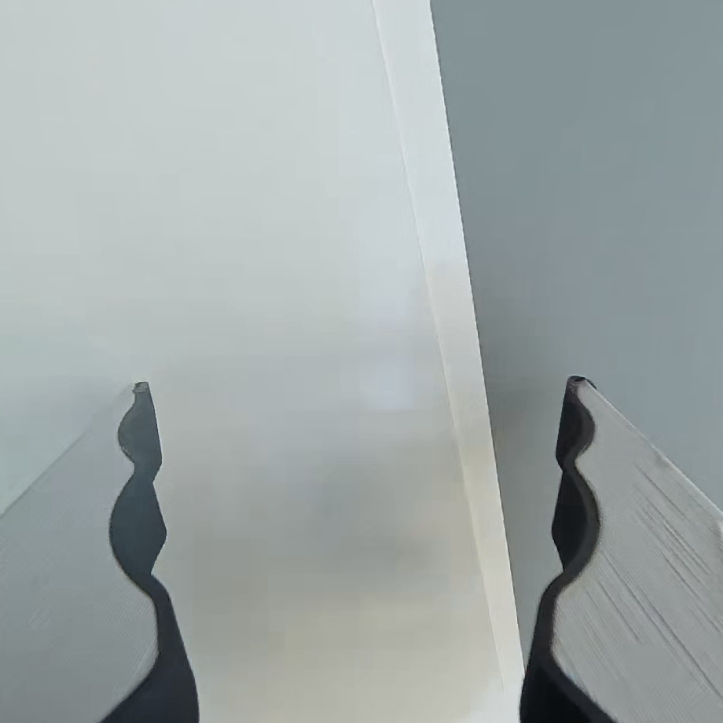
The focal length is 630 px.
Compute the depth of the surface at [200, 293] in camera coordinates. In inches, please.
The surface at [200, 293] sits about 6.5 in away.

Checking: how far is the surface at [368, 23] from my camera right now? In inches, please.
About 6.1 in from the camera.

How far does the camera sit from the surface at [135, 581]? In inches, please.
Approximately 3.4 in.

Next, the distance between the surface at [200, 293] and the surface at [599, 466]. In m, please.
roughly 0.107 m

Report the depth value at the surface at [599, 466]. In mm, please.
That's 102 mm.

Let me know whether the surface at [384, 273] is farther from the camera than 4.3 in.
Yes

